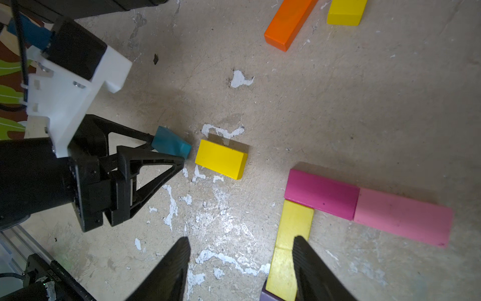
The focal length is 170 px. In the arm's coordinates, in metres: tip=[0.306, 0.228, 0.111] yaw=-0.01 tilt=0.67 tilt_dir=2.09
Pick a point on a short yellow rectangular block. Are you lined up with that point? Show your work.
Short yellow rectangular block: at (296, 217)
Going straight down, the gripper lands at: (273, 208)
Gap right in the image ≈ 0.025 m
Gap up in the image ≈ -0.004 m
Image right, in the arm's axes = (cos(yaw), sin(yaw)) = (cos(-0.01), sin(-0.01)) = (1.000, -0.010)
Image up, in the arm's axes = (-sin(yaw), cos(yaw)) = (0.010, 1.000)
Move = gap right · image right + gap up · image up = 0.025 · (1.000, -0.010) + (-0.004) · (0.010, 1.000) = (0.025, -0.004) m
Goal = tip + move = (0.306, 0.228) + (0.025, -0.004) = (0.331, 0.224) m
Distance to move = √(0.025² + (-0.004)²) = 0.025 m
Lined up (within 0.02 m)? 0.025 ≥ 0.02, so no
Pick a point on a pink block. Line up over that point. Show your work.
Pink block: at (414, 220)
Going straight down, the gripper lands at: (273, 208)
Gap right in the image ≈ 0.114 m
Gap up in the image ≈ 0.004 m
Image right, in the arm's axes = (cos(yaw), sin(yaw)) = (cos(-0.01), sin(-0.01)) = (1.000, -0.010)
Image up, in the arm's axes = (-sin(yaw), cos(yaw)) = (0.010, 1.000)
Move = gap right · image right + gap up · image up = 0.114 · (1.000, -0.010) + 0.004 · (0.010, 1.000) = (0.114, 0.003) m
Goal = tip + move = (0.306, 0.228) + (0.114, 0.003) = (0.420, 0.231) m
Distance to move = √(0.114² + 0.003²) = 0.114 m
Lined up already (within 0.02 m)? 0.114 ≥ 0.02, so no
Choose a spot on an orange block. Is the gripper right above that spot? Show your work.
Orange block: at (294, 10)
Going straight down, the gripper lands at: (273, 208)
Gap right in the image ≈ 0.028 m
Gap up in the image ≈ 0.195 m
Image right, in the arm's axes = (cos(yaw), sin(yaw)) = (cos(-0.01), sin(-0.01)) = (1.000, -0.010)
Image up, in the arm's axes = (-sin(yaw), cos(yaw)) = (0.010, 1.000)
Move = gap right · image right + gap up · image up = 0.028 · (1.000, -0.010) + 0.195 · (0.010, 1.000) = (0.030, 0.195) m
Goal = tip + move = (0.306, 0.228) + (0.030, 0.195) = (0.336, 0.423) m
Distance to move = √(0.030² + 0.195²) = 0.197 m
Lined up (within 0.02 m)? 0.197 ≥ 0.02, so no
